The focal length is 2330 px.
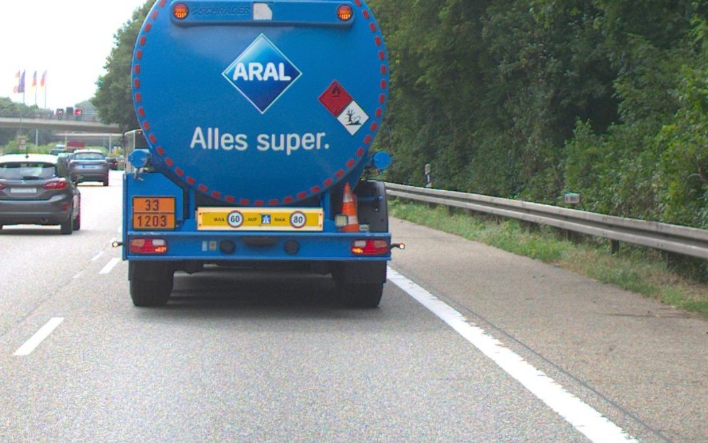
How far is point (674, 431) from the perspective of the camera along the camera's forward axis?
513 inches

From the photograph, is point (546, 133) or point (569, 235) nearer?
point (569, 235)

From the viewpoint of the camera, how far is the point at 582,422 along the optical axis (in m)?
13.4

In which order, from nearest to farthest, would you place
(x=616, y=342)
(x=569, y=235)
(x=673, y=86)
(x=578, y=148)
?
(x=616, y=342)
(x=569, y=235)
(x=673, y=86)
(x=578, y=148)

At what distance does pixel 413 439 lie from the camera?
1259 centimetres

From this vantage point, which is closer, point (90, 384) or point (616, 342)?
point (90, 384)

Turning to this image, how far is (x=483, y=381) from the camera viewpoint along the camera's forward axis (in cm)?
1582

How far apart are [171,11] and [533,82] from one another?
41.1 meters

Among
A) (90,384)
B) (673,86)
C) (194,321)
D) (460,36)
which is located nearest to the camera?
(90,384)

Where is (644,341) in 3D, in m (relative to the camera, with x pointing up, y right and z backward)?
(-0.98, 2.38, -19.22)

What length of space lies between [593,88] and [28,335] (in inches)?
1432

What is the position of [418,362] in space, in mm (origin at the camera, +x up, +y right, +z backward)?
(-1027, 473, -17180)

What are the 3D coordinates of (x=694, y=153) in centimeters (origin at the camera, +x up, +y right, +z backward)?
(109, 550, -3786)

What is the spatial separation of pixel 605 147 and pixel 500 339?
99.6 ft

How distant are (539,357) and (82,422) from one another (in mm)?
5444

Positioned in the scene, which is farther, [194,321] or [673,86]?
[673,86]

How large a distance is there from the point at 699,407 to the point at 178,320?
297 inches

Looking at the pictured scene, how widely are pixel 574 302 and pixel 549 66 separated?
1211 inches

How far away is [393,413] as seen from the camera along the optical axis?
13727 mm

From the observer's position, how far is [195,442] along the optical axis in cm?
1230

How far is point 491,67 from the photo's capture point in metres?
65.9

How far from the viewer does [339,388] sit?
15.1 meters

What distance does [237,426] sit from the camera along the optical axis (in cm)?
1311
